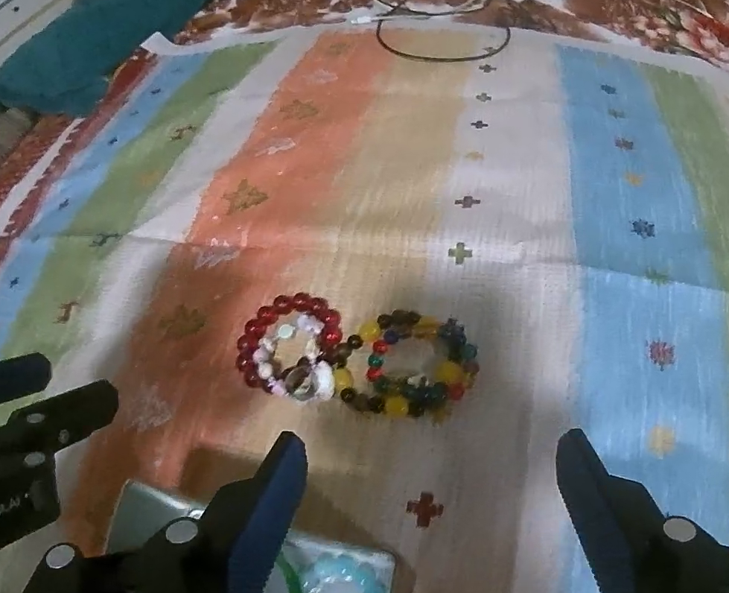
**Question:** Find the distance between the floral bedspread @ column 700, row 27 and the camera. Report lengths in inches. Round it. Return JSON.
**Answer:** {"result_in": 20}

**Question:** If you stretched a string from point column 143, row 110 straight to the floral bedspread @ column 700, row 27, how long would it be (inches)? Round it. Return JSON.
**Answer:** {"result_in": 34}

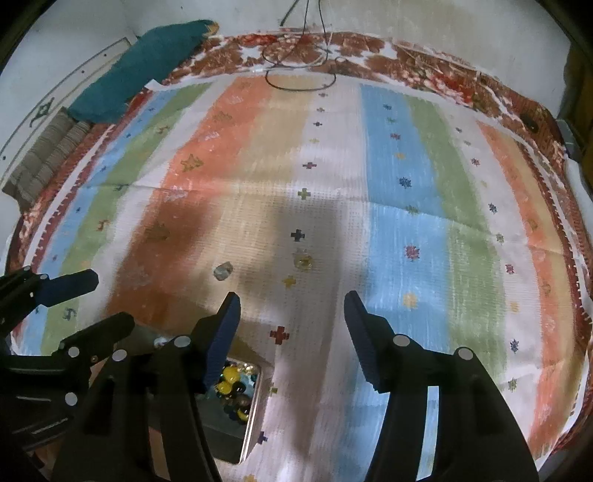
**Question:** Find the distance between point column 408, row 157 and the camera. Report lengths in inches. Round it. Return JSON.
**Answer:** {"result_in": 13}

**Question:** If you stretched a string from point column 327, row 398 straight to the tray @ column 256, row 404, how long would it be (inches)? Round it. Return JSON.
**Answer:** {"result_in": 3}

